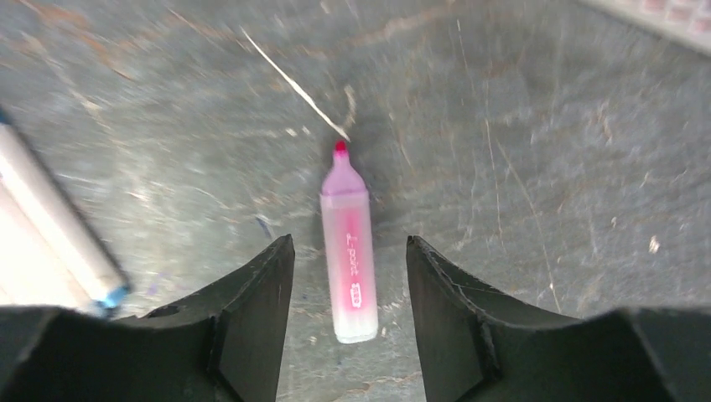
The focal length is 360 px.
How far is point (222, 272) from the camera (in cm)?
18.3
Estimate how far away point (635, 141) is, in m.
0.206
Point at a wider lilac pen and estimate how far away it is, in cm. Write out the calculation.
Pixel: (349, 278)
Opposite edges: (339, 141), (356, 342)
Size in the image = √((356 − 339)² + (342 − 141)²) = 202 px
Actual size ≈ 10.5 cm
Depth = focal length × actual size ÷ size in the image = 360 × 10.5 ÷ 202 = 18.7 cm
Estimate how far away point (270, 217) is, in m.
0.182
